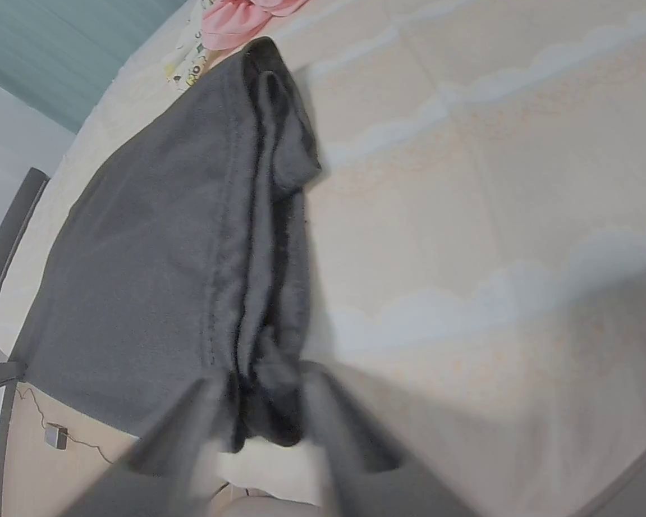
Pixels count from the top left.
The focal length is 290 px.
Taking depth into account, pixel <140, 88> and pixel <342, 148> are 21.6 in apart.
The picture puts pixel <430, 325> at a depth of 3.3 in.
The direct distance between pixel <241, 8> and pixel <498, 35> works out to 9.9 in.
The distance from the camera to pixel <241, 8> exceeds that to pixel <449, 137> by 4.7 in.
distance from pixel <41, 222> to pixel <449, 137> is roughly 33.7 in
